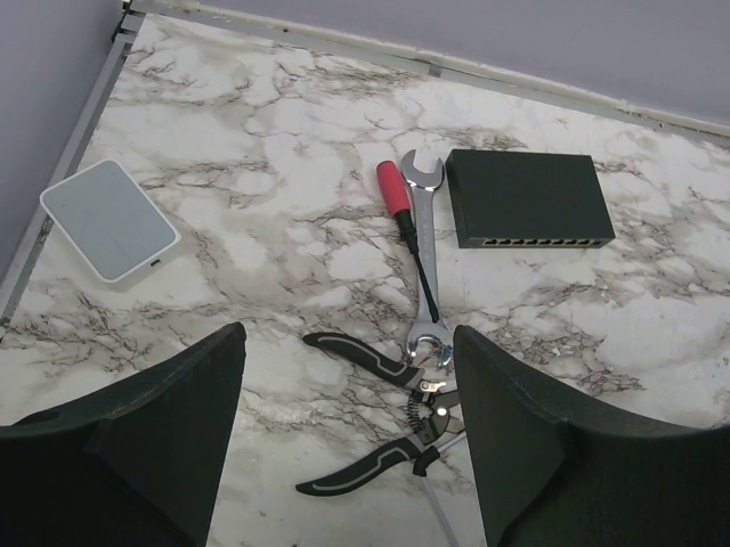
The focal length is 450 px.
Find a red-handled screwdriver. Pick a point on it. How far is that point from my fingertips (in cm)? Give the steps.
Where the fingertips would meet: pixel (348, 335), depth ≈ 14.9 cm
Red-handled screwdriver: pixel (391, 181), depth ≈ 43.3 cm
Ahead = object depth − fingertip depth = 43.3 − 14.9 = 28.4 cm
Right of the fingertips ≈ 2.9 cm
Down from the fingertips ≈ -11.3 cm
Distance = √(ahead² + right² + down²) = √(28.4² + 2.9² + (-11.3)²) = 30.7 cm
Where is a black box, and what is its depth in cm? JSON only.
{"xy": [513, 198], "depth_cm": 43.8}
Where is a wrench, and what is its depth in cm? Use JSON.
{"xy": [424, 182], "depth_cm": 45.0}
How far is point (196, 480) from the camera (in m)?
0.107
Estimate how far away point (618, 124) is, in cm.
53.9
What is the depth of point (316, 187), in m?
0.432
